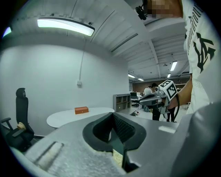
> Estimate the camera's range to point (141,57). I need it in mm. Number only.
1903
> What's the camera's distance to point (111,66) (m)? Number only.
1.694
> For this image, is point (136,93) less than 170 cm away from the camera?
No.
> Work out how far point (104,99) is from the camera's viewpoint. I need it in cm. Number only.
146.2
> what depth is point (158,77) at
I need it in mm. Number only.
3964
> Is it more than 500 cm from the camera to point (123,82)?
No.
